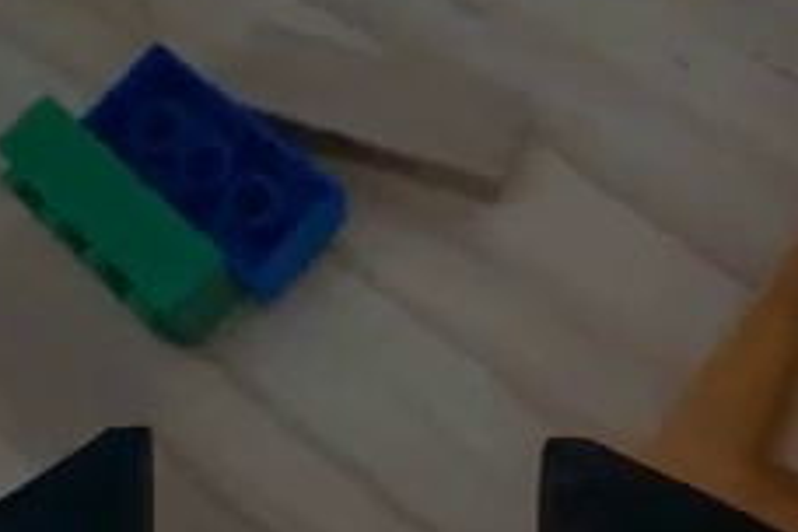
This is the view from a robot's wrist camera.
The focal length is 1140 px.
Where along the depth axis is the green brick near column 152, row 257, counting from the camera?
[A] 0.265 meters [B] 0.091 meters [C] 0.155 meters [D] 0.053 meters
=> [A] 0.265 meters
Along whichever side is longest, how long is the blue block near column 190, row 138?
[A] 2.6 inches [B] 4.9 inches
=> [A] 2.6 inches
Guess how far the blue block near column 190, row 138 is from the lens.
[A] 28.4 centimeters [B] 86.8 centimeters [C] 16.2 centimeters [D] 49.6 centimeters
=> [A] 28.4 centimeters
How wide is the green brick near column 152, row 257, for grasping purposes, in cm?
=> 2.3 centimeters.
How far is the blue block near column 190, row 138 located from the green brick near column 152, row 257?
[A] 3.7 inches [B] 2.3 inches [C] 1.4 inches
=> [C] 1.4 inches
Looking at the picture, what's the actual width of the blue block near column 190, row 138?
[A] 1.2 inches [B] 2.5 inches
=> [A] 1.2 inches
